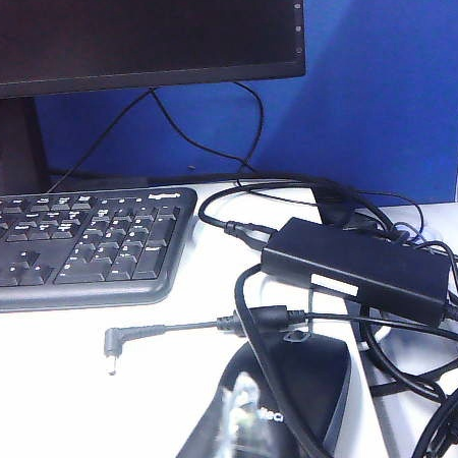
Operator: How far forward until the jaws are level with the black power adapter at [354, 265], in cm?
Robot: 19.7 cm
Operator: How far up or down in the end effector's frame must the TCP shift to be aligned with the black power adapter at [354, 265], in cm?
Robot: Down: 12.0 cm
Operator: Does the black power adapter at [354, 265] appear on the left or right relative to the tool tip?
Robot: Right
